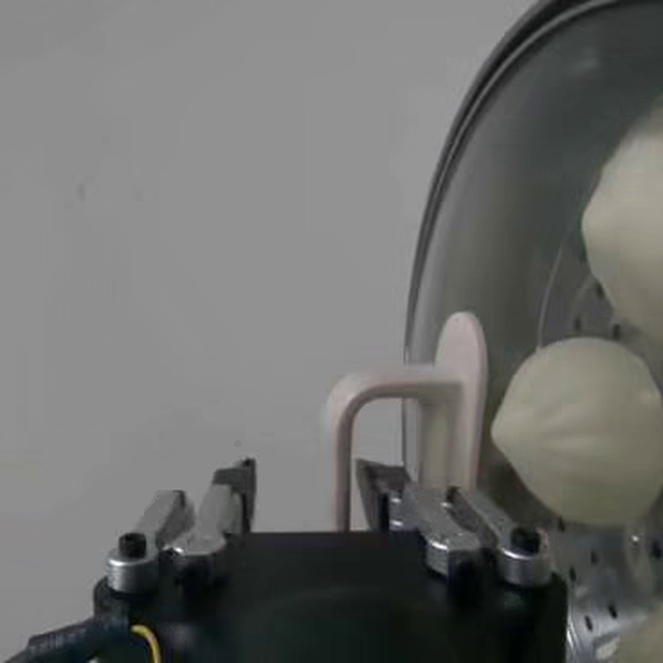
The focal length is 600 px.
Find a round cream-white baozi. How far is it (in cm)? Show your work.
Pixel: (581, 433)
Endpoints: (549, 508), (628, 350)
Span in pixels = √((628 - 549)² + (508 - 350)²) = 177 px
True span ≈ 7.5 cm
Depth = focal length × true span / span in pixels = 600 × 7.5 / 177 = 25.4 cm
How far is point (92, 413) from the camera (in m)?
0.54
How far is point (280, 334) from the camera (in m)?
0.54
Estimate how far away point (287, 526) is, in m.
0.55
